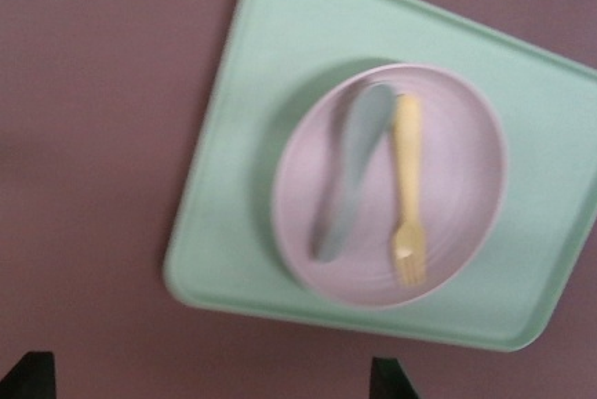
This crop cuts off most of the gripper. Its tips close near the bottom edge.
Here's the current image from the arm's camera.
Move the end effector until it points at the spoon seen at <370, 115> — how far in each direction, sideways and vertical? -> Shift 0.101 meters to the right and 0.092 meters up.
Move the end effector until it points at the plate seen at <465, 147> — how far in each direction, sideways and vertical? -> Shift 0.186 meters to the right and 0.068 meters up.
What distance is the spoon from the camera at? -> Roughly 0.396 meters from the viewpoint.
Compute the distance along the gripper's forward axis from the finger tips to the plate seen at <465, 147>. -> Close to 0.273 meters.
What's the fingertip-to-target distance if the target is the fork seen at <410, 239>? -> Approximately 0.310 meters.
